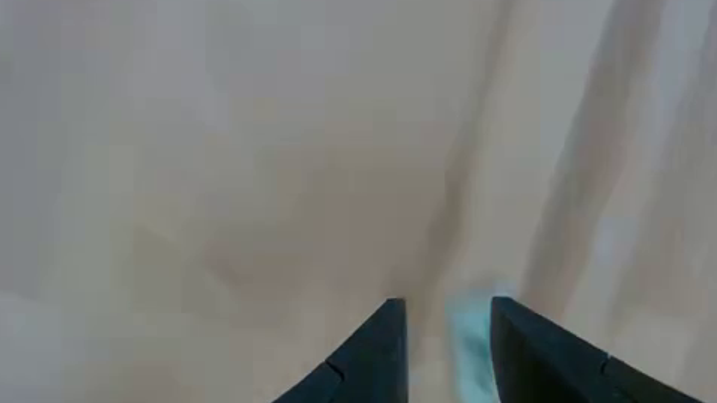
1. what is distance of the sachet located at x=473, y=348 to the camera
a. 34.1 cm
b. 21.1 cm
b.
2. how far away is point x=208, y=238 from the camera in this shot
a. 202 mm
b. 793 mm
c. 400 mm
a.
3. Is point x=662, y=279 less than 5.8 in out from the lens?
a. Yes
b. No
b.
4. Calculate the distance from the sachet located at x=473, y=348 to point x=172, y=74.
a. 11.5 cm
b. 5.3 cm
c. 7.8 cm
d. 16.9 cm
d.
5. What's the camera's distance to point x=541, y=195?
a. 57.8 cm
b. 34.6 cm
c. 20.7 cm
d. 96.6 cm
c.
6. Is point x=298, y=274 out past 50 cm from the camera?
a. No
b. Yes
a.
